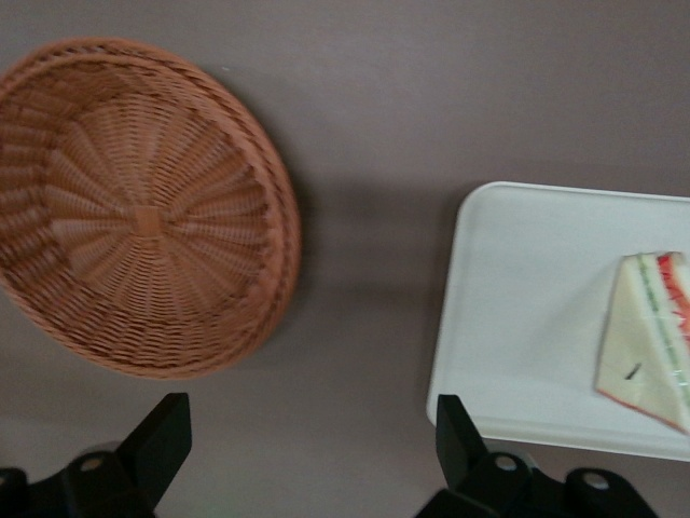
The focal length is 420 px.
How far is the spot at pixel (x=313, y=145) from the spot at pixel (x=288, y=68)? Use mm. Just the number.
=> 65
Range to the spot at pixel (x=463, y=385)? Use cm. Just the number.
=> 43.0
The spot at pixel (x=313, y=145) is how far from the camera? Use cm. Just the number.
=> 36.5
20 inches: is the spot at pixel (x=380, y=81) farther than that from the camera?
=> no
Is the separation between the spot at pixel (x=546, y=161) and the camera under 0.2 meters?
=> no
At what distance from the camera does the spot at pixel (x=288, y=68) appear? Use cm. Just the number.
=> 34.7
